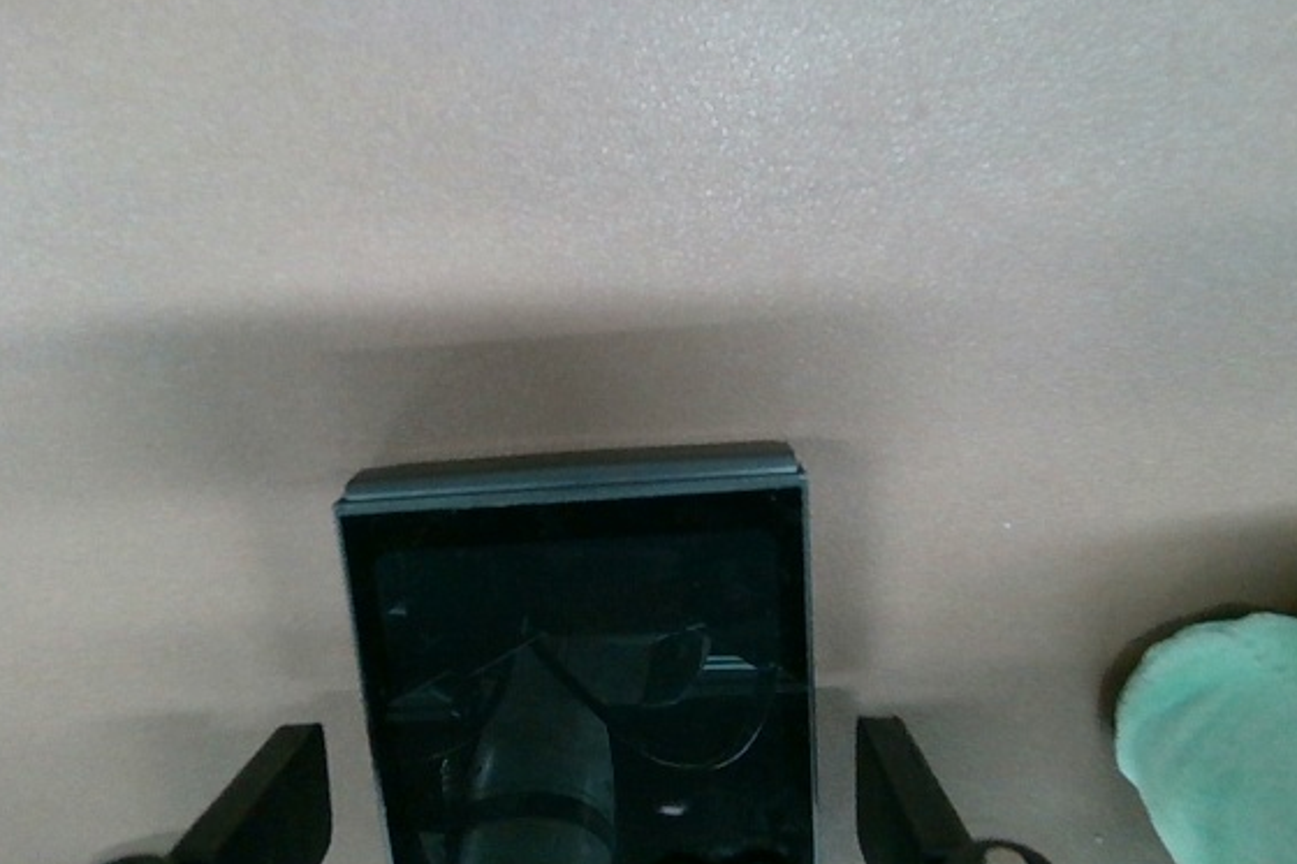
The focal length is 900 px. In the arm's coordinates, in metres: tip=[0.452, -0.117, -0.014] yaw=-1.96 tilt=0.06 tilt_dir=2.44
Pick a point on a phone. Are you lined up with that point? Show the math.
Phone: pixel (580, 689)
Where the gripper would land: (592, 737)
Offset right in the picture ≈ -0.001 m
Offset up in the picture ≈ 0.020 m
Picture right, in the arm's axes = (cos(yaw), sin(yaw)) = (cos(-1.96), sin(-1.96)) = (-0.379, -0.925)
Picture up, in the arm's axes = (-sin(yaw), cos(yaw)) = (0.925, -0.379)
Move = offset right × picture right + offset up × picture up = -0.001 × (-0.379, -0.925) + 0.020 × (0.925, -0.379) = (0.019, -0.007) m
Goal = tip + move = (0.452, -0.117) + (0.019, -0.007) = (0.471, -0.124) m
Length of the move = √(0.019² + (-0.007)²) = 0.02025 m
Lined up (within 0.02 m)? 0.02025 ≥ 0.02, so no
